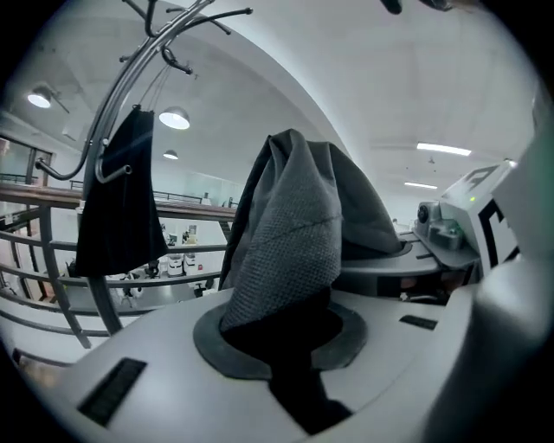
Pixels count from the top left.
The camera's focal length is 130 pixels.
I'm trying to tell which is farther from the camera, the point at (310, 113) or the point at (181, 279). The point at (310, 113).
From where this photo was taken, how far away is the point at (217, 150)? 14.7 ft.
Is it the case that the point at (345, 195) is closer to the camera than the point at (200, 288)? Yes.
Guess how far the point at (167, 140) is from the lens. 10.5 ft.
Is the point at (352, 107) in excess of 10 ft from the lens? No.
